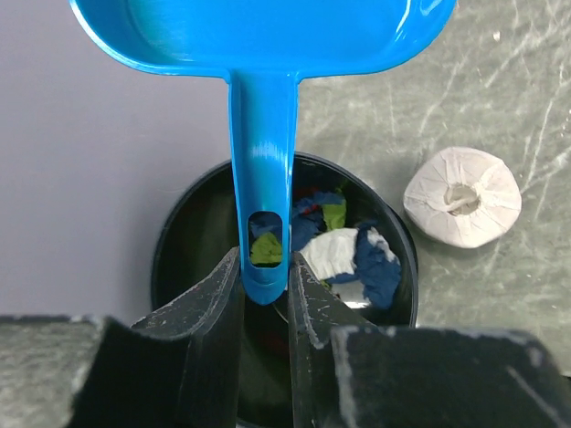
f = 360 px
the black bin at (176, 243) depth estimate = 325mm
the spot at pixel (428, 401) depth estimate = 30mm
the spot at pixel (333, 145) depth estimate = 533mm
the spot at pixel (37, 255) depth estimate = 256mm
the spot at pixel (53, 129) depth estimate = 267mm
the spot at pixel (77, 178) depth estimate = 286mm
